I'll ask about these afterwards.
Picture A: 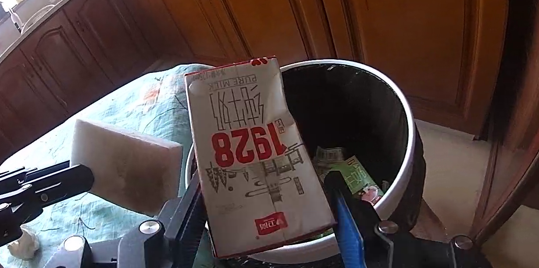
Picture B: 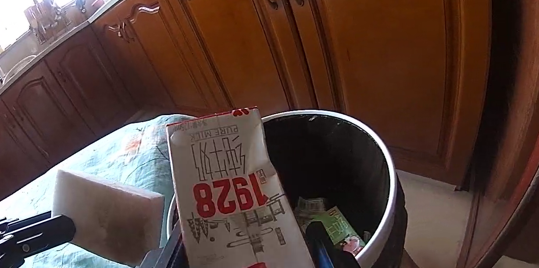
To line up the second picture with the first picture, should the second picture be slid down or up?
up

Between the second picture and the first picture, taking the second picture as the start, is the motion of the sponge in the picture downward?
no

